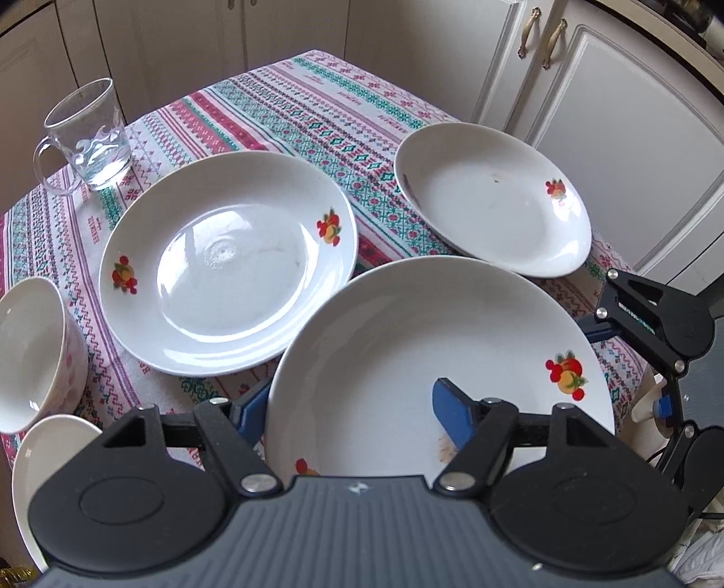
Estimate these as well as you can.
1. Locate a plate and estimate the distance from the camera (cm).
(x=226, y=262), 23.1 cm
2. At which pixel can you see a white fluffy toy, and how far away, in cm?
I can't answer that: there isn't a white fluffy toy in the photo.
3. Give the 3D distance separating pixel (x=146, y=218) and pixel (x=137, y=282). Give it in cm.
5.3 cm
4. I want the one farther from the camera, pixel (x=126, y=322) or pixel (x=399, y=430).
Pixel (x=126, y=322)
